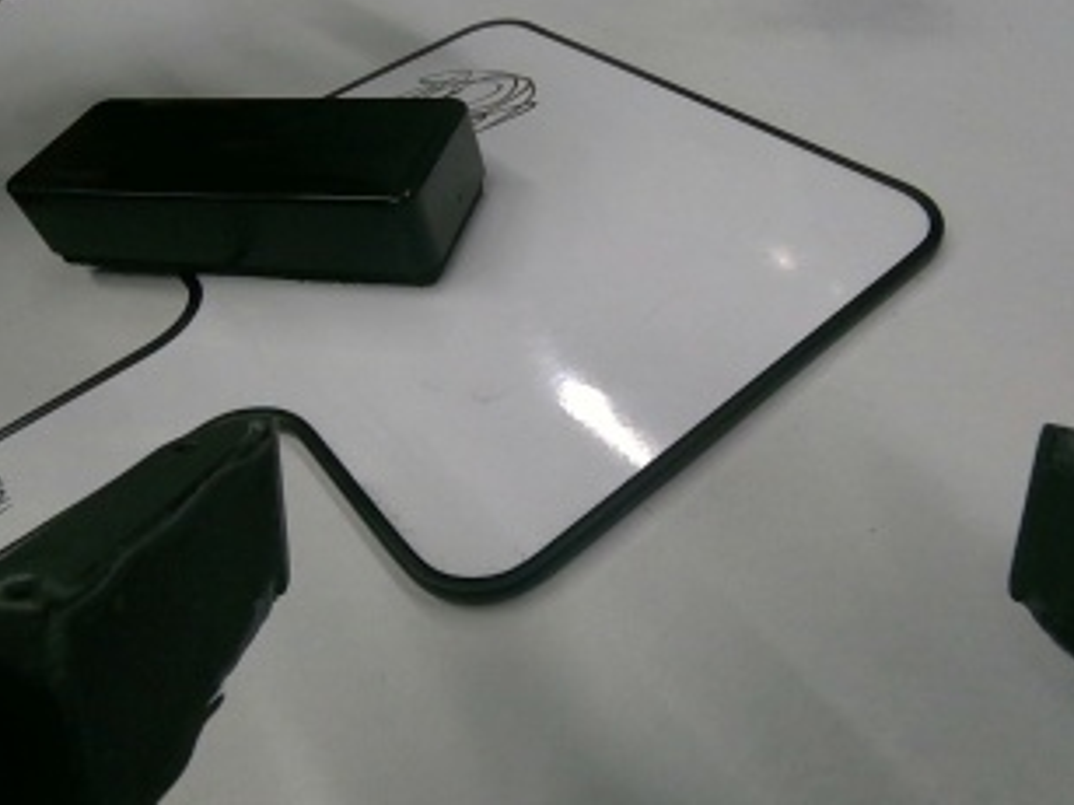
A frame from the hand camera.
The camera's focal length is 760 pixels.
1. Can you estimate how long the black eraser block is? I need it in centimeters. No need to be exact. Spell it out.
thirteen centimetres
2. How far would I have to move to get from the small white paddle-shaped whiteboard at (652,281) to the black eraser block at (250,162) in a straight line? I need it in centimeters. No need to be exact. Spell it out.
eleven centimetres
